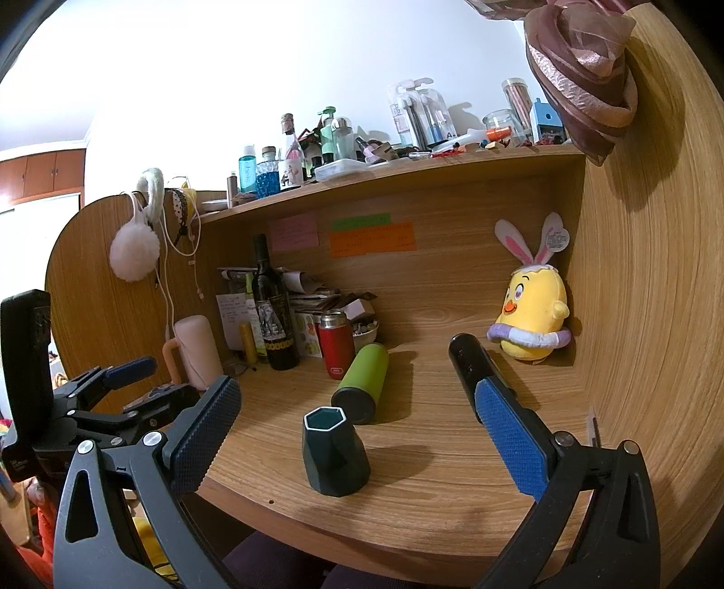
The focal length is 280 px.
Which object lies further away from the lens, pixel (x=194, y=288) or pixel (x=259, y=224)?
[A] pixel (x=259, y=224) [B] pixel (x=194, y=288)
[A]
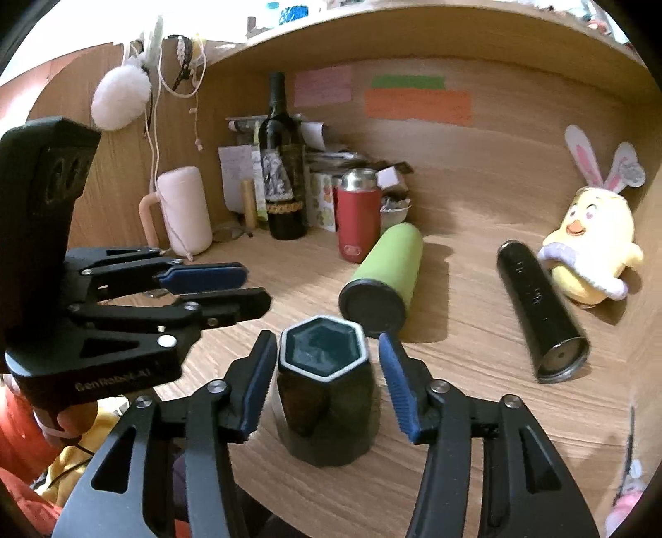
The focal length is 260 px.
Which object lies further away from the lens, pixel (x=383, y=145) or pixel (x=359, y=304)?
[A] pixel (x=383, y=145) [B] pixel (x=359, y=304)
[A]
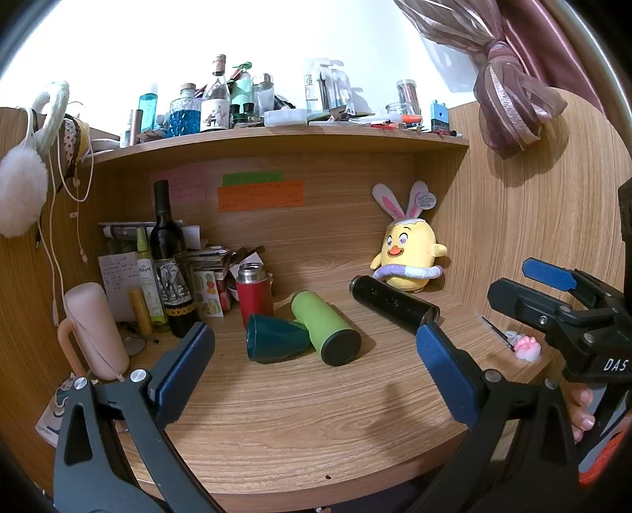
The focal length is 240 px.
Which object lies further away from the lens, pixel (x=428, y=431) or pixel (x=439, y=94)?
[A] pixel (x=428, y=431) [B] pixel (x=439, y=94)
[B]
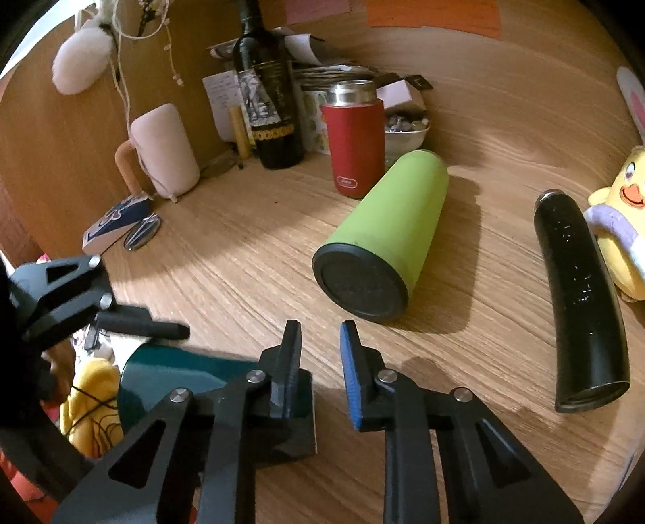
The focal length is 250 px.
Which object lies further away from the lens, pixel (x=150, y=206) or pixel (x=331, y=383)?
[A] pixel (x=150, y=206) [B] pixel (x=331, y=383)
[A]
